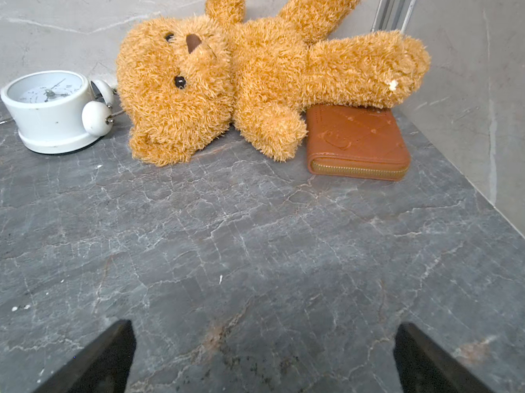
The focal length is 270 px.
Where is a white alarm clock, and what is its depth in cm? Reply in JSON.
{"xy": [61, 117], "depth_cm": 25.8}
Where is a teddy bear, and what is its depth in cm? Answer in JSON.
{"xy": [209, 71], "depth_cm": 24.3}
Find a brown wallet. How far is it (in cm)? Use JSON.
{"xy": [357, 145], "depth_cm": 27.2}
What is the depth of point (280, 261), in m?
0.209
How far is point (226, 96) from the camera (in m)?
0.269
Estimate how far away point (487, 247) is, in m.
0.227
